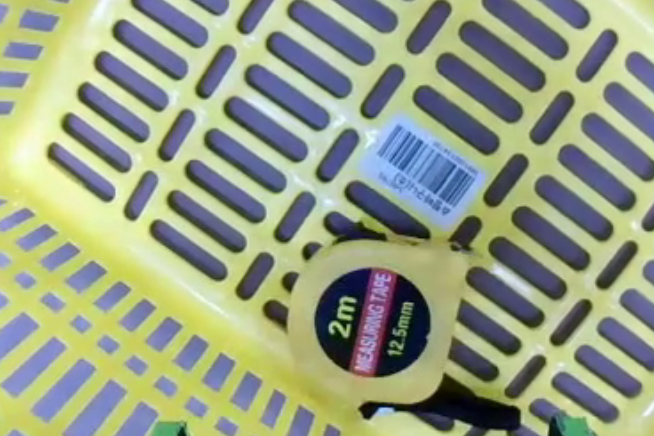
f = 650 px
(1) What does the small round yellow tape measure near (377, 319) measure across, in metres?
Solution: Roughly 0.054 m.
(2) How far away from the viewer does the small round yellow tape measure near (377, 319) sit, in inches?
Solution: Roughly 8.5 in.
